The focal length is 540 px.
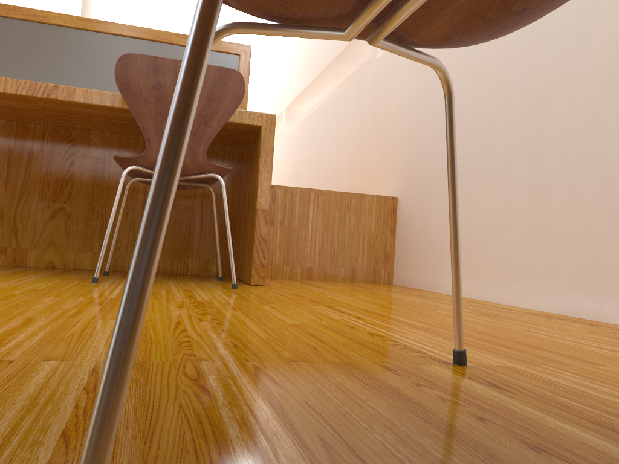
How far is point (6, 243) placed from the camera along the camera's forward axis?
2.05 meters

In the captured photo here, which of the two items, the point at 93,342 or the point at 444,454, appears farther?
the point at 93,342

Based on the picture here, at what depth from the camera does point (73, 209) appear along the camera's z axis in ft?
6.95

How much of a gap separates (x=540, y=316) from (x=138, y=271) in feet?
4.41

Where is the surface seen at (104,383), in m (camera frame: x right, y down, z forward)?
(-0.09, 0.07, 0.23)

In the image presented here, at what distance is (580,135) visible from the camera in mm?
1469

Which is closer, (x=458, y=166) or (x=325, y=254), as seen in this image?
(x=458, y=166)

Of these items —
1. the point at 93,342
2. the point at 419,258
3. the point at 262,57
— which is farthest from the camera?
the point at 262,57

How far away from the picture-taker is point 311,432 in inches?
15.3

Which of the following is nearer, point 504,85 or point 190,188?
point 504,85

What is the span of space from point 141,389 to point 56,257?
1.83 metres

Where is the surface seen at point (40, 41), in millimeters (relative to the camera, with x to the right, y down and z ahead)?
(-1074, -760, 2137)

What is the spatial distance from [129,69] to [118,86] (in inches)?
2.4

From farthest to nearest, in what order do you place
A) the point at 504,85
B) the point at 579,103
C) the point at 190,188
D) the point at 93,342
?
the point at 190,188 → the point at 504,85 → the point at 579,103 → the point at 93,342

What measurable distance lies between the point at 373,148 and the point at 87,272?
5.21 ft

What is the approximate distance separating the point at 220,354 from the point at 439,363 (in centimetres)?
27

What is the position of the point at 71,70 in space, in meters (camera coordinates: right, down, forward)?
(-0.96, -0.65, 2.17)

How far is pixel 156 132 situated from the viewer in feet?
5.35

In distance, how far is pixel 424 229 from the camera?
2282 mm

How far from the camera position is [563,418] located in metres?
0.47

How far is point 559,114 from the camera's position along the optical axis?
5.09 ft

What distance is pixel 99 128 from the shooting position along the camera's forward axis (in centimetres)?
209

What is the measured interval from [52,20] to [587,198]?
6.73ft
